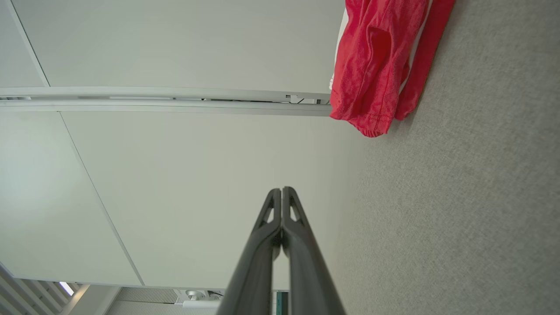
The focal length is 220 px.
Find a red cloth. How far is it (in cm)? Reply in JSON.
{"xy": [386, 21], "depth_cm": 17.0}
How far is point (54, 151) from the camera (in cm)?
71.7
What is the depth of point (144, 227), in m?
0.896
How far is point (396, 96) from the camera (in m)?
0.206
